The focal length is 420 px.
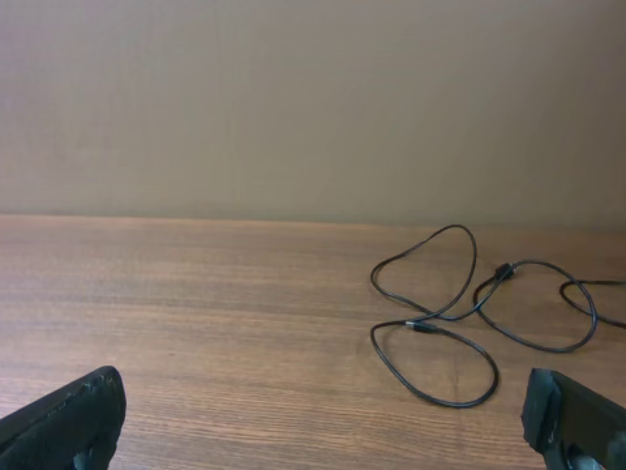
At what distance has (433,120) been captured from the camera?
57.0 centimetres

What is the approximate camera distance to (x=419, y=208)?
0.629 meters

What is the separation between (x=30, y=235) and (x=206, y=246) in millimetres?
279

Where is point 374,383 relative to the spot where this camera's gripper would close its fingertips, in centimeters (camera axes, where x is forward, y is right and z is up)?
(25.0, 4.7, -8.7)

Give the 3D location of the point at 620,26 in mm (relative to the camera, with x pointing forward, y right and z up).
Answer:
(485, 369, 250)

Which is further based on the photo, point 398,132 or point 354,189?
point 354,189

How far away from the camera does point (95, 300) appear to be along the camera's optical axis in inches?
18.69

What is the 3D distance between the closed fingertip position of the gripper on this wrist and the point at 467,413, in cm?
26.3

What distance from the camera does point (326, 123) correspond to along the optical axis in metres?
0.594

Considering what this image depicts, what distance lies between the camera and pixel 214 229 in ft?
2.090

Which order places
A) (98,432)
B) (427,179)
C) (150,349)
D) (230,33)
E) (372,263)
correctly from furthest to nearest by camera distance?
(427,179), (230,33), (372,263), (150,349), (98,432)

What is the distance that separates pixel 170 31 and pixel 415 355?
1.680 ft

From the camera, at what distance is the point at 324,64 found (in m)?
0.560

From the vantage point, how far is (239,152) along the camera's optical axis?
0.633 metres

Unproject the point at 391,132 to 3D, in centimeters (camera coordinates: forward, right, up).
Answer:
(58.6, 11.1, 14.3)

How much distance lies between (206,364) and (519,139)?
485 mm

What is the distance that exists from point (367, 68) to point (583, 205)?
36.5 cm

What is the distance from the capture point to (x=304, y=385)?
0.346 metres

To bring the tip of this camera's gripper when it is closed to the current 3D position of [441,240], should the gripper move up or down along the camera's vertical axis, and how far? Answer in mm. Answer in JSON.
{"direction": "up", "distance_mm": 27}

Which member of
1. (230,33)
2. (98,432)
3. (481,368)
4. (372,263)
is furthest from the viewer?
(230,33)

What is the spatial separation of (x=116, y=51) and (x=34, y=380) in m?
0.441

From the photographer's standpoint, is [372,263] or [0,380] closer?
[0,380]

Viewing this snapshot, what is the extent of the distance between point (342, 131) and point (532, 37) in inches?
10.44

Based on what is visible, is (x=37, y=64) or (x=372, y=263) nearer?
(x=372, y=263)

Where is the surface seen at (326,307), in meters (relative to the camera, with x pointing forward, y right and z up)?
(0.444, 0.015, -0.076)

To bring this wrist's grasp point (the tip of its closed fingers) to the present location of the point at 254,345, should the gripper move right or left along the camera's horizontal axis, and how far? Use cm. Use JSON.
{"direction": "left", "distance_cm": 5.7}

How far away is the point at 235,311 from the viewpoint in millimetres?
444
